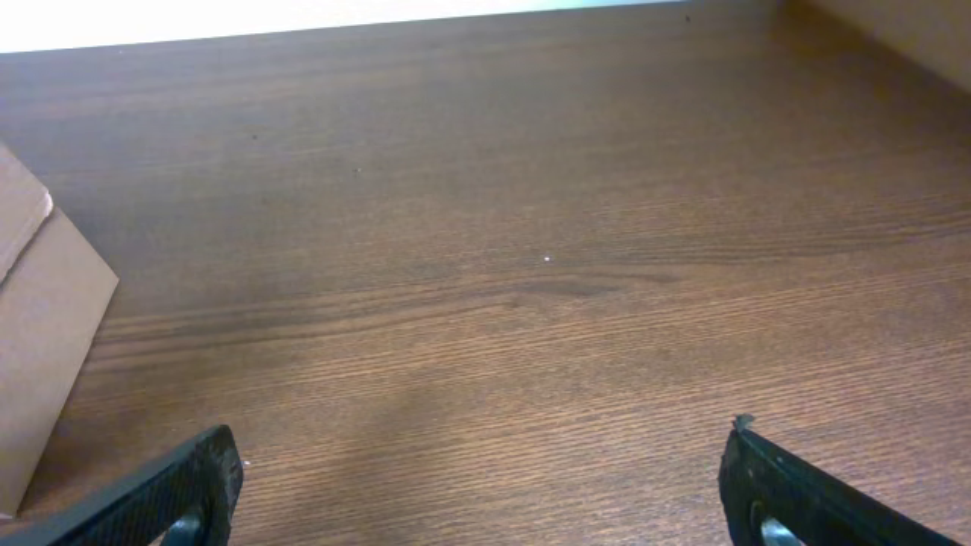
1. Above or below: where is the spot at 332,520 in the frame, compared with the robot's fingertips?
below
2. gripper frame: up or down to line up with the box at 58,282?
down
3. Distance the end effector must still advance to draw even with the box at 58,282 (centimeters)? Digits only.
14.5
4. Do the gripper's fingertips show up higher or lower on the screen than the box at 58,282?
lower
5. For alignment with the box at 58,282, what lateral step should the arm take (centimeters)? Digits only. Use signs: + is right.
-21.2
